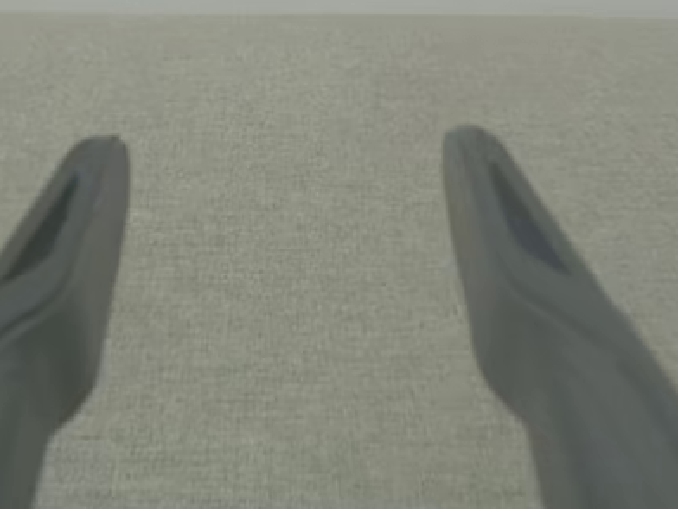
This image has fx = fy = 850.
1. Estimate the camera's range to the spot at pixel (592, 32).
44.9 cm
2. Estimate the camera's range to the spot at pixel (360, 473).
24.3 cm
3. Estimate the camera's range to the spot at pixel (640, 302).
28.9 cm
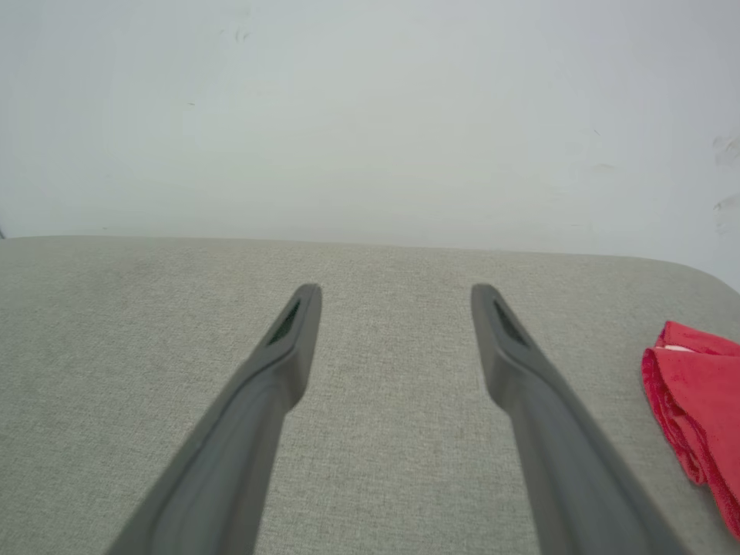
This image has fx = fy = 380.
4. Estimate the camera's range to the spot at pixel (490, 484).
22.5 cm
5. Estimate the camera's range to the spot at pixel (207, 83).
58.6 cm
6. Estimate the camera's range to the spot at pixel (564, 40).
47.3 cm
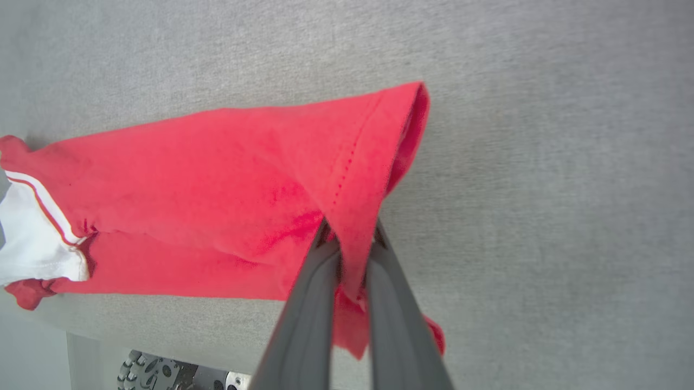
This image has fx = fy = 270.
7. Estimate the camera's range to the spot at pixel (492, 121).
15.0 cm
8. Estimate the camera's range to the spot at pixel (192, 171).
19.6 cm
9. Estimate the camera's range to the spot at pixel (265, 265).
19.0 cm
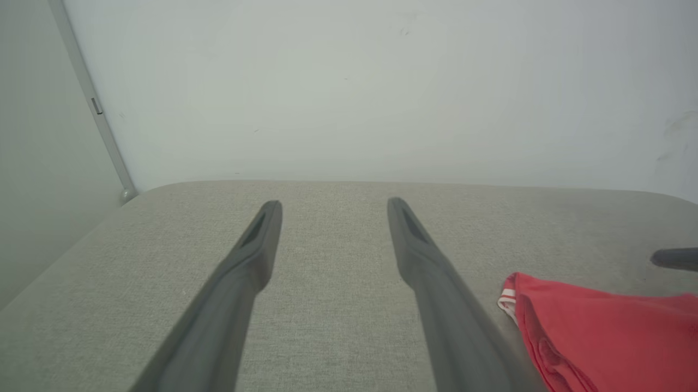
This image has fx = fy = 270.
10. Estimate the camera's range to the spot at pixel (184, 369).
5.1 cm
11. Estimate the camera's range to the spot at pixel (420, 259).
7.5 cm
12. Estimate the camera's range to the spot at pixel (237, 28).
51.5 cm
